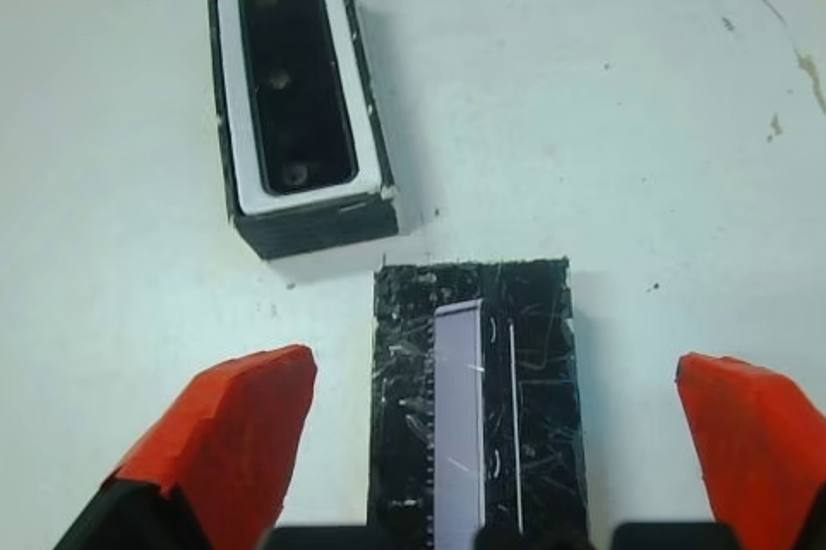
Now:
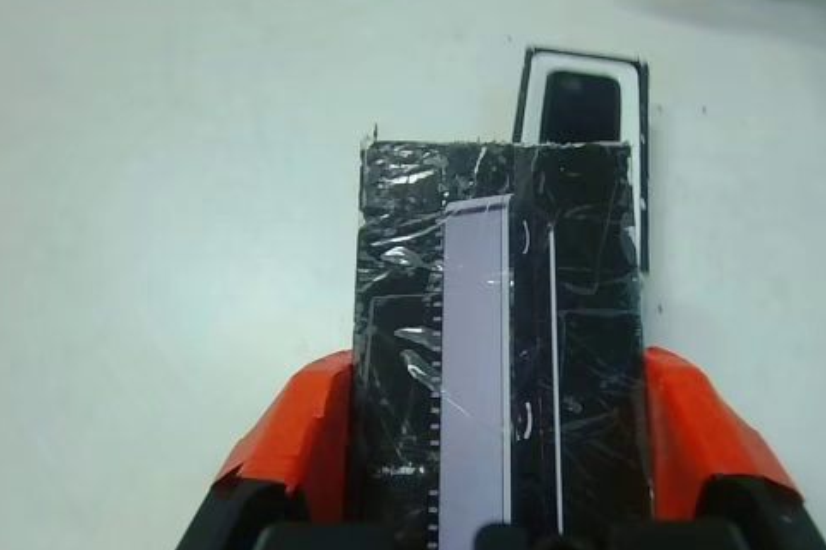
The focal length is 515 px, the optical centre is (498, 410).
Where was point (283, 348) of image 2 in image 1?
[76, 393]
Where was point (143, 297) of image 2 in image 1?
out of view
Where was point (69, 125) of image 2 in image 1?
out of view
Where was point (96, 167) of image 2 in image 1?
out of view
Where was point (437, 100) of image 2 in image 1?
[145, 64]
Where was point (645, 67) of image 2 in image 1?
out of view
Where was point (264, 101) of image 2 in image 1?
out of view
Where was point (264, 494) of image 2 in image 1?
on the gripper
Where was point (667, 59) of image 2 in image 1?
out of view
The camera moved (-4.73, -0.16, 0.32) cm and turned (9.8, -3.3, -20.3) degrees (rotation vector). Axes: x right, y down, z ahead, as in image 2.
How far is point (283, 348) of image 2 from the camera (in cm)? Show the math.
Match in image 1: (76, 393)
Lens distortion: small
Corrected for the turn = (76, 393) rotated by (-9.8, 3.3, 20.3) degrees = (143, 346)
Parallax in x = 143 - 283 = -140 px
Pixels from centre = 143 - 498 = -355 px
Depth = (focal length * move right - pixels from centre * move ahead) / parallax = (515 * (-4.73) - (-355) * 0.32) / (-140) = (-2435.95 - (-113.6)) / (-140) = -2322.35 / (-140) = 16.6 cm
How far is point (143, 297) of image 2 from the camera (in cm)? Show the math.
Match in image 1: out of view, so can't triangulate
Estimated depth ~ 16.9 cm
